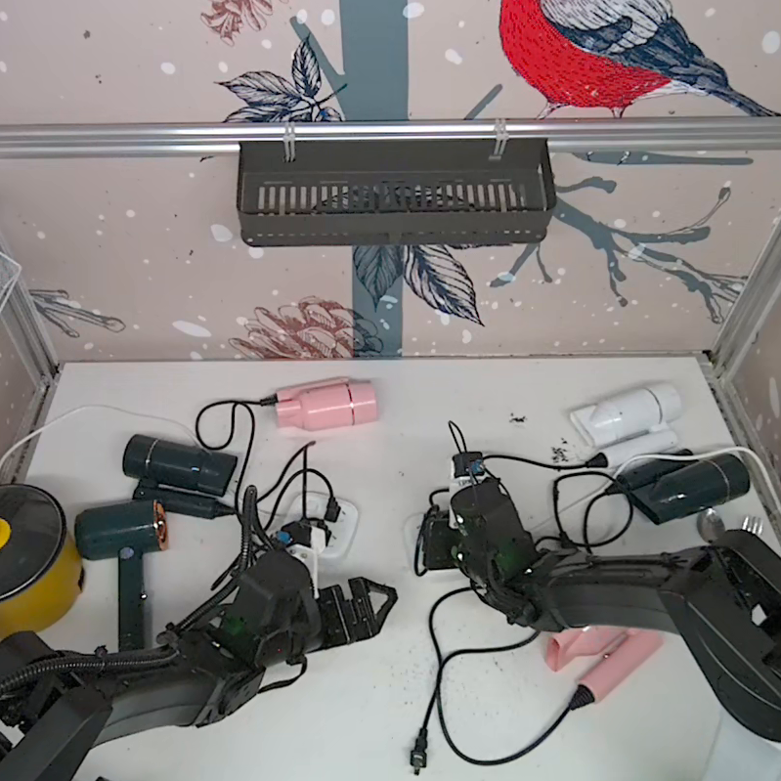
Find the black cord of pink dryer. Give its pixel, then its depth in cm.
(266, 402), 114.4 cm
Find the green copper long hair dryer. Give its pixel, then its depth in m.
(126, 531), 0.944 m
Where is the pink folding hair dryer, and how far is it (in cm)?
(328, 403), 109.8 cm
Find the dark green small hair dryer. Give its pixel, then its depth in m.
(189, 482), 1.036 m
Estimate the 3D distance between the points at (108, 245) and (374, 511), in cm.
57.7
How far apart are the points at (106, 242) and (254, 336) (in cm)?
28.4
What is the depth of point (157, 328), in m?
1.228
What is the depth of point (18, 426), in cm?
119.6
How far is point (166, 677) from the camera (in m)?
0.572
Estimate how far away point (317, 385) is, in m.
1.160
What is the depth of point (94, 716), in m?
0.454
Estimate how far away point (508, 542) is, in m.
0.760
